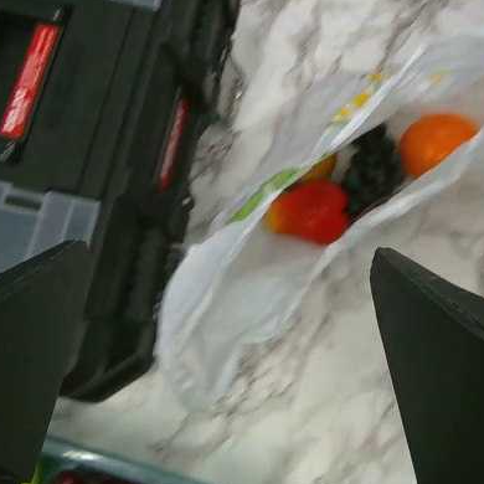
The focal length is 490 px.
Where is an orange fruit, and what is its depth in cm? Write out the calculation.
Position in the image: (436, 134)
Edges: (402, 162), (462, 115)
Size in pixels = √((462 − 402)² + (162 − 115)²) = 76 px
Physical size ≈ 7.9 cm
Depth = focal length × physical size / size in pixels = 490 × 7.9 / 76 = 50.9 cm
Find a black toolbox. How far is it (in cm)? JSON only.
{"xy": [77, 70], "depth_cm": 34.1}
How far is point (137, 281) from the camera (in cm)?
36.8
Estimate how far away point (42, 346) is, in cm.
11.5
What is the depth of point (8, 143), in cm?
32.6
